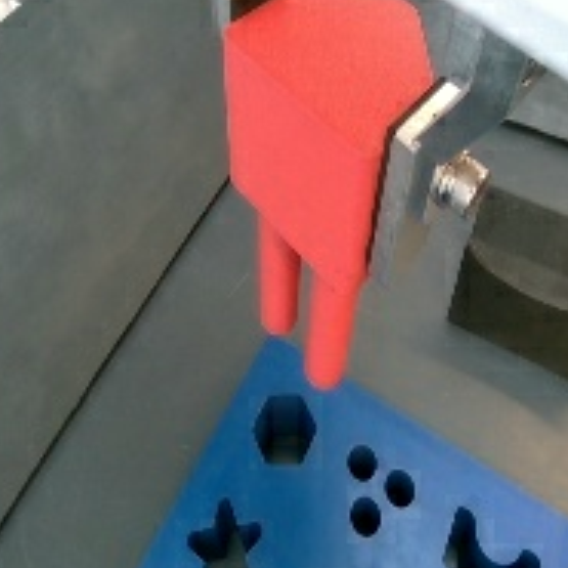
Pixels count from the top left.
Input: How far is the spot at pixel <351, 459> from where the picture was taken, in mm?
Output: 324 mm
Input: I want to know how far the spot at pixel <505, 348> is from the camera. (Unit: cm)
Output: 40.6 cm
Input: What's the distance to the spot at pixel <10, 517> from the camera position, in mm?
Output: 362 mm
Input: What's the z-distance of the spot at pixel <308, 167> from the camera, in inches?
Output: 5.0 in
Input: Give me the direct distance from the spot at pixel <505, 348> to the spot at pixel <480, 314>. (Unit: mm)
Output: 34 mm
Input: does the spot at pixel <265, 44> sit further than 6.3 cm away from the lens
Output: yep
